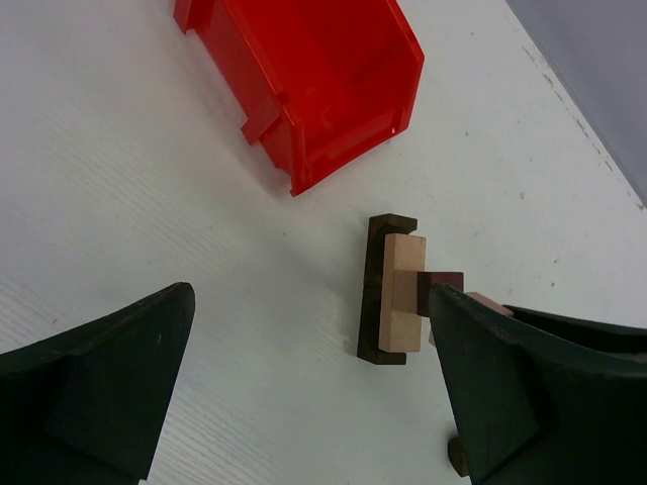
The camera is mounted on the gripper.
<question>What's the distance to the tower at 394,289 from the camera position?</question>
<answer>30.0 cm.</answer>
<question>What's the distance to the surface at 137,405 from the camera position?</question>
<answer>10.8 cm.</answer>
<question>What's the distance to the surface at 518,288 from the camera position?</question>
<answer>42.6 cm.</answer>
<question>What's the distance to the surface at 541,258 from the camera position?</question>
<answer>44.5 cm.</answer>
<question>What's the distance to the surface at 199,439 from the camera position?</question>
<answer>27.1 cm.</answer>
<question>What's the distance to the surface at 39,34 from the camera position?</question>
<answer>24.4 cm.</answer>
